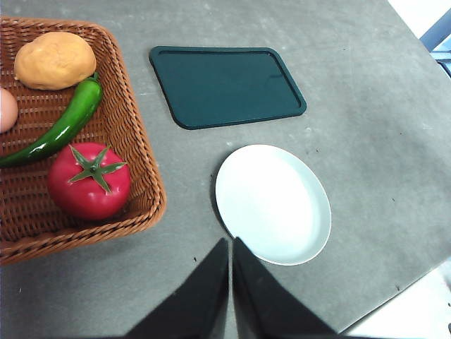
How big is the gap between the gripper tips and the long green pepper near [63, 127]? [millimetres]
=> 326 mm
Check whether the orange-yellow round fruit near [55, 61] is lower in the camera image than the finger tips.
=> no
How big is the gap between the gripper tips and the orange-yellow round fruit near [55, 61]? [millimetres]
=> 362 mm
